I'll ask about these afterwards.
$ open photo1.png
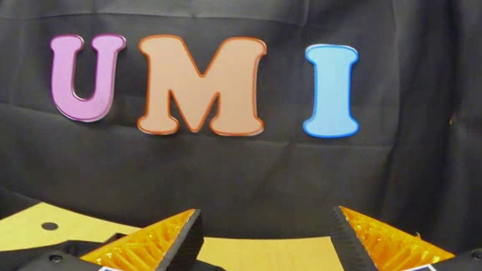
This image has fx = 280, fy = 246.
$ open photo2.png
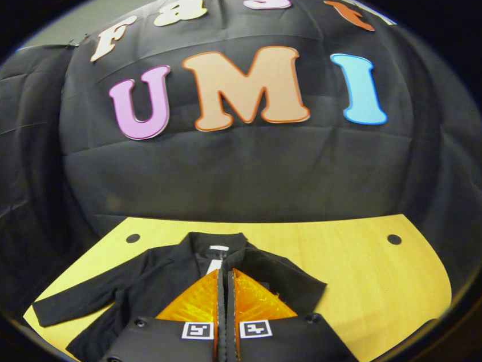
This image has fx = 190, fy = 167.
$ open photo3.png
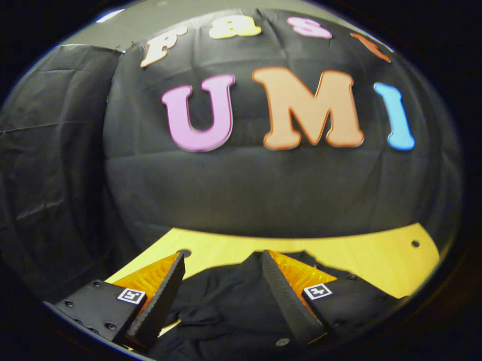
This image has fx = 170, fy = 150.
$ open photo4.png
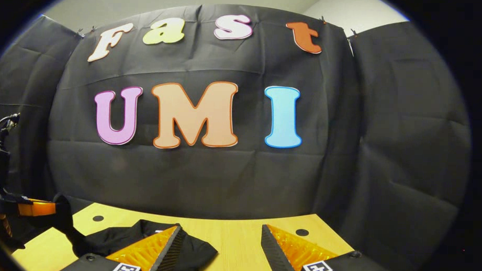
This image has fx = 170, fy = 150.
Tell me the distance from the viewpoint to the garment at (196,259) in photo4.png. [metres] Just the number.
0.364
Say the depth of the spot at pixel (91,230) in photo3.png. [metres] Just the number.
0.595
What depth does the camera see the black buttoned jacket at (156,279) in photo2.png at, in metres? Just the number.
0.376
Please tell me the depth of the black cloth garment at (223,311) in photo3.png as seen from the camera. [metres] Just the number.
0.248
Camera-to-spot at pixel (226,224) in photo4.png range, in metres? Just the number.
0.652
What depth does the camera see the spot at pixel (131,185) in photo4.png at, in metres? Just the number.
0.675
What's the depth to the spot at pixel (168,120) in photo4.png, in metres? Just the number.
0.721
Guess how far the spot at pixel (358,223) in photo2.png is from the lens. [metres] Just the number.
0.576
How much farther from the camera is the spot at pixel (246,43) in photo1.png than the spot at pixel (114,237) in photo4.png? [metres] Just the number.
0.423
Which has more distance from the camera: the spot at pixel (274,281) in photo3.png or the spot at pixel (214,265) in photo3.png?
spot at pixel (214,265) in photo3.png
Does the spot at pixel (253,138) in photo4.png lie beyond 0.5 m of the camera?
Yes.
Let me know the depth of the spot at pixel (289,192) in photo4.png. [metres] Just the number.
0.805
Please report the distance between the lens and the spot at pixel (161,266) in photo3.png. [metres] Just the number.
0.100
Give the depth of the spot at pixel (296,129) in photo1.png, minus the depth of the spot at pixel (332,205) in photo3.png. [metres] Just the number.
0.271
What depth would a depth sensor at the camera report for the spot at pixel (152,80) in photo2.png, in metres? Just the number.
0.560
